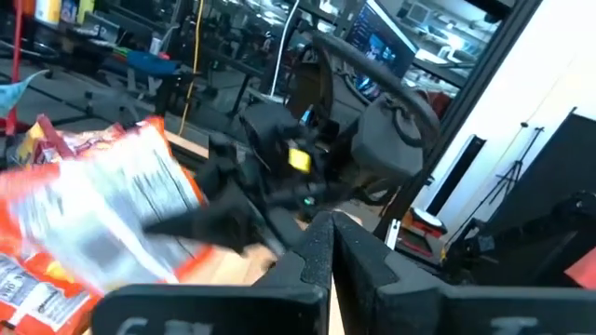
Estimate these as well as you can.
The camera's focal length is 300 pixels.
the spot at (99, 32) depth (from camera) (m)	1.9
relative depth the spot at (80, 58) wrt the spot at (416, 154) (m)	2.9
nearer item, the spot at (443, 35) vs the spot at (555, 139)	spot at (555, 139)
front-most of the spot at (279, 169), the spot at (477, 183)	spot at (279, 169)
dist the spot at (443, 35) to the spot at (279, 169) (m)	3.9
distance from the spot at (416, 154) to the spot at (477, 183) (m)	3.3
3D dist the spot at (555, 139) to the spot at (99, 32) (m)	3.6
